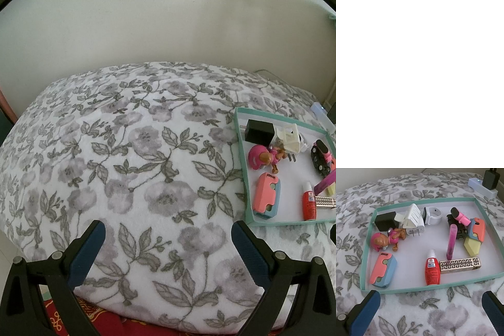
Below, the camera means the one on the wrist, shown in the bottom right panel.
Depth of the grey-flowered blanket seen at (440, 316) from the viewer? 0.195 metres.
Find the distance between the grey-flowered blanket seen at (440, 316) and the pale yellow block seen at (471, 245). 0.152 metres.
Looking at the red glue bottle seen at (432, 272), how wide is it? 0.027 metres.
